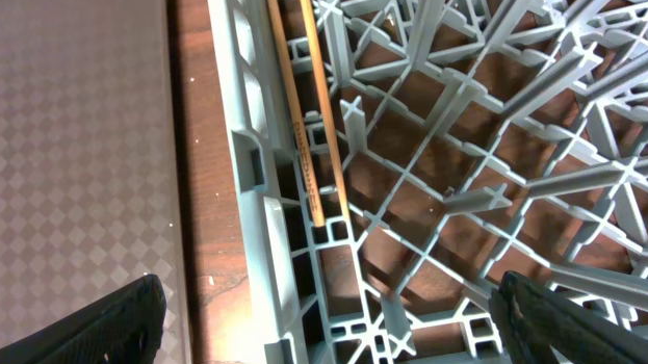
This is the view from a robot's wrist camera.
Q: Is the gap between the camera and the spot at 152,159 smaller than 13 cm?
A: Nope.
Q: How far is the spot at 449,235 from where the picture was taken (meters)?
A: 0.233
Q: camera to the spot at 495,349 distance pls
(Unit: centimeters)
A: 21.6
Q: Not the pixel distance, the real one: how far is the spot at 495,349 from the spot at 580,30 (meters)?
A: 0.218
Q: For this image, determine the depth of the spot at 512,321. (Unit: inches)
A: 3.5
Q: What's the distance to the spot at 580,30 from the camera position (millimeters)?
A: 223
